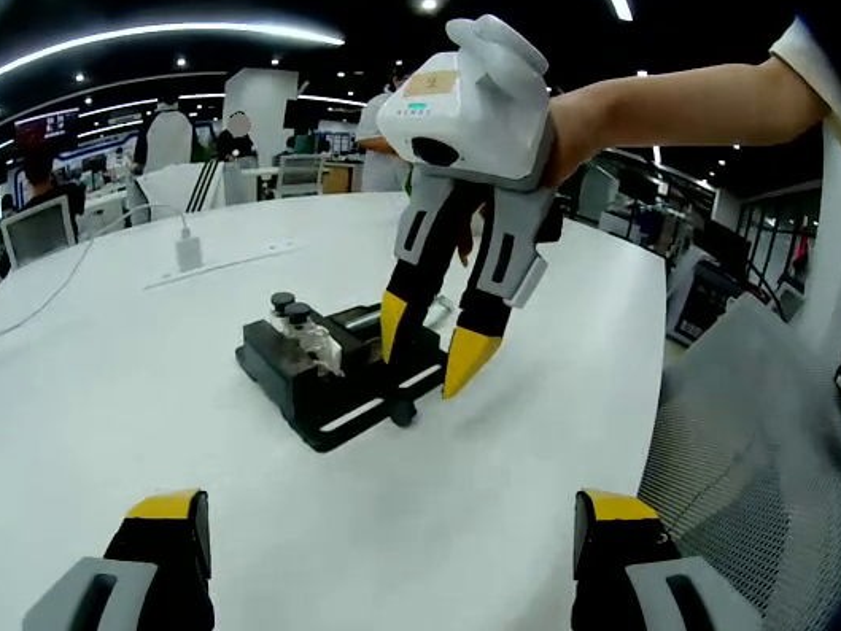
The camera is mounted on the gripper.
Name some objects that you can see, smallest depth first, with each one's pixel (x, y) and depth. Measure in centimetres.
- black plastic device: [326, 409], 22.7 cm
- white power adapter: [188, 247], 41.9 cm
- gray mesh chair: [299, 175], 288.0 cm
- computer monitor: [301, 116], 324.5 cm
- computer monitor: [304, 143], 328.3 cm
- computer monitor: [635, 185], 367.5 cm

